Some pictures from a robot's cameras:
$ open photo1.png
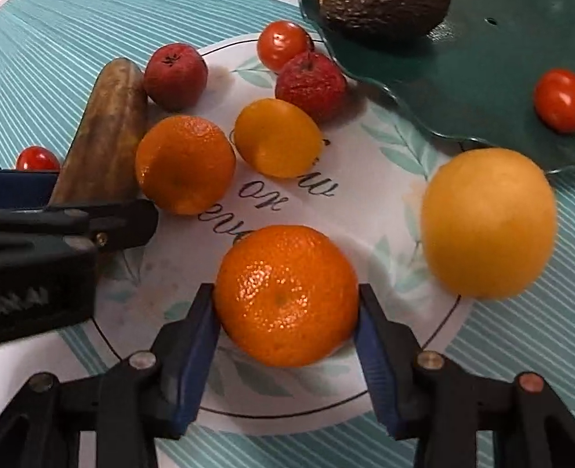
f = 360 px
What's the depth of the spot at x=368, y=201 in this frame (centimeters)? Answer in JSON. {"answer_cm": 14.6}
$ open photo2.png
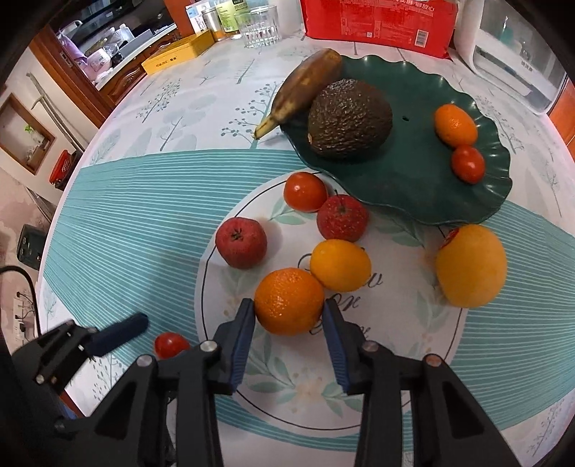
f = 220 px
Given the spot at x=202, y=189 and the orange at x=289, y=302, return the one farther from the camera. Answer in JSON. {"answer": "spot at x=202, y=189"}
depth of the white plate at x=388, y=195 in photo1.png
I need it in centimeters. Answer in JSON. {"answer_cm": 14.6}
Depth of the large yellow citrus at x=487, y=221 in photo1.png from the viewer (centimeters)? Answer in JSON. {"answer_cm": 9.3}
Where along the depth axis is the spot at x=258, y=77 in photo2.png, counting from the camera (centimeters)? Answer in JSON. {"answer_cm": 23.6}
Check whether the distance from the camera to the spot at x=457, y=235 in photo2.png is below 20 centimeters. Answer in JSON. {"answer": true}
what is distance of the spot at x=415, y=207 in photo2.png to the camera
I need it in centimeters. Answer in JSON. {"answer_cm": 12.7}
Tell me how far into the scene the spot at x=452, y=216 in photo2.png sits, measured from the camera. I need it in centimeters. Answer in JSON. {"answer_cm": 11.8}
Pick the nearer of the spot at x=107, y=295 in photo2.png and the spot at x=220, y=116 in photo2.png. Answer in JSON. {"answer": "spot at x=107, y=295 in photo2.png"}
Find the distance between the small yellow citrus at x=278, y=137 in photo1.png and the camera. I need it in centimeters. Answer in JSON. {"answer_cm": 13.0}
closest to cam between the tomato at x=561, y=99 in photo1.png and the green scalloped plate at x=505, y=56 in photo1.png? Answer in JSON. {"answer": "tomato"}
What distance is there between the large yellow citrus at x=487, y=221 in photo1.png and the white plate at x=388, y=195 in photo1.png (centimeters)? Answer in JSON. {"answer_cm": 5.7}
